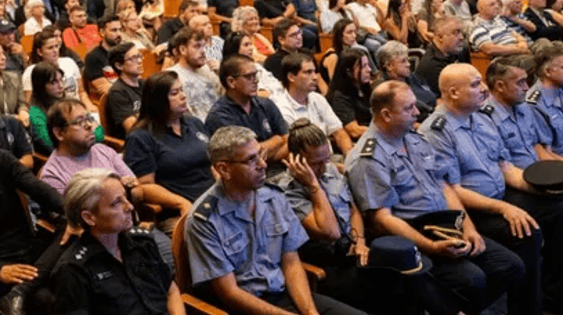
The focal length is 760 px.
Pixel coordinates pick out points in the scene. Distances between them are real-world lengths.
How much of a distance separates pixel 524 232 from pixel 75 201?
74.0 inches

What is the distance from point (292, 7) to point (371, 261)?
583cm

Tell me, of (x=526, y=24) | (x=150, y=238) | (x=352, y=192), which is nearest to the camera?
(x=150, y=238)

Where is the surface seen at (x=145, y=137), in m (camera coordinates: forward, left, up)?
(3.30, 0.59, 0.09)

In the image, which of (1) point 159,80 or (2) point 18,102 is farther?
(2) point 18,102

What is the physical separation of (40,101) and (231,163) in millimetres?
1760

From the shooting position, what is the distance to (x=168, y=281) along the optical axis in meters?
2.35

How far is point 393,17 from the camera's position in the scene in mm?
7664

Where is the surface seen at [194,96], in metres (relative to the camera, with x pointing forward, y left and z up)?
(4.38, 0.50, 0.35)

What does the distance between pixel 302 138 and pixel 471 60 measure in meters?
4.02

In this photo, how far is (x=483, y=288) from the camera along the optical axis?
291cm

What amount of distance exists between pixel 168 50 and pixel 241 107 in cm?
162

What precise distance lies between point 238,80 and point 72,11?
2935mm

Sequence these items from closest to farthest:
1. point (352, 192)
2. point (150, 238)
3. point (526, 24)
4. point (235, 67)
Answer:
1. point (150, 238)
2. point (352, 192)
3. point (235, 67)
4. point (526, 24)

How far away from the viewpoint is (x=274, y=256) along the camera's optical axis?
257 centimetres

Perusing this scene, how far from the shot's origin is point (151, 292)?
2291 mm

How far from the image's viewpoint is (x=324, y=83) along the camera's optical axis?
5.23 m

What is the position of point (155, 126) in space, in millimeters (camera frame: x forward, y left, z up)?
(3360, 556, 137)

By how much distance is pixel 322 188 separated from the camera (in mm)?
2909

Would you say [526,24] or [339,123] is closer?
[339,123]

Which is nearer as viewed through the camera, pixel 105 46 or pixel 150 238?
pixel 150 238

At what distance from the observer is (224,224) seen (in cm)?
248

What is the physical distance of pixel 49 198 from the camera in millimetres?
2872
